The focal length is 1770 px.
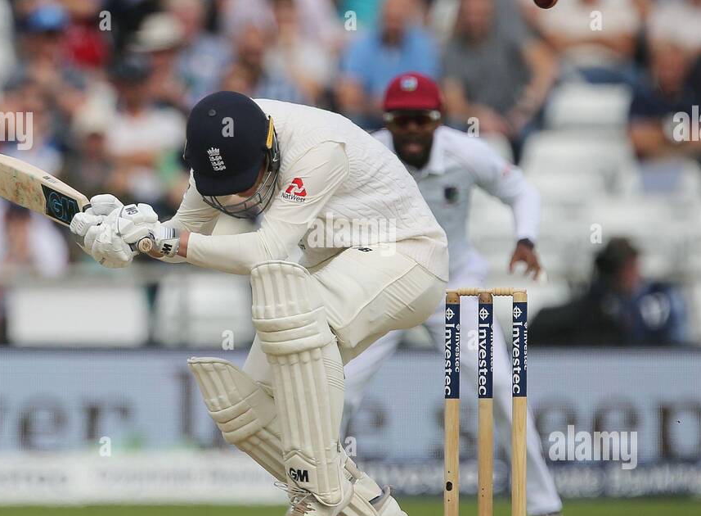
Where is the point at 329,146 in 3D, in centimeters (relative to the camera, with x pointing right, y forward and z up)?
(-7, 596, 38)

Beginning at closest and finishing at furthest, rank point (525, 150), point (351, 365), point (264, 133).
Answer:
1. point (264, 133)
2. point (351, 365)
3. point (525, 150)

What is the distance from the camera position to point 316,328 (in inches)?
230

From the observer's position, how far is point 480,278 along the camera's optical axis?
781 centimetres

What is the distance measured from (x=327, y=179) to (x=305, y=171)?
3.3 inches

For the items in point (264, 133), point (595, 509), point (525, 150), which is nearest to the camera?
point (264, 133)

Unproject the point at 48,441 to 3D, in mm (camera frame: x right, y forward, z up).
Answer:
(-1695, 9946, -1031)

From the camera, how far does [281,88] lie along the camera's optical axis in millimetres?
11494

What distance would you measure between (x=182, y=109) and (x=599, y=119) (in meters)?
2.73

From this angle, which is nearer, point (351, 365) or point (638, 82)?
point (351, 365)

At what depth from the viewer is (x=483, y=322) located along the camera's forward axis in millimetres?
6443

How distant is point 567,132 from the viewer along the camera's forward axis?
11623 mm

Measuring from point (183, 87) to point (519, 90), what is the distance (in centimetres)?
221

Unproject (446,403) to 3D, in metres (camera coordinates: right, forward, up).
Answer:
(0.34, 6.26, -0.51)

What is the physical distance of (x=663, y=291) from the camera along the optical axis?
10068 millimetres

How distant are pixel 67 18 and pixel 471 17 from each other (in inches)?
110

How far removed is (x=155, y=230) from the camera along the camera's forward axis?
577 cm

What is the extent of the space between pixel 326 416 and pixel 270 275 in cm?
52

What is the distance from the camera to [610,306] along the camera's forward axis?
1000 centimetres

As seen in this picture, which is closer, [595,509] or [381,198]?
[381,198]

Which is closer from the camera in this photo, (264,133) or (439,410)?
(264,133)

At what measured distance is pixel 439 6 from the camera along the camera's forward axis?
12.4 metres

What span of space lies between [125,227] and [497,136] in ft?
19.5
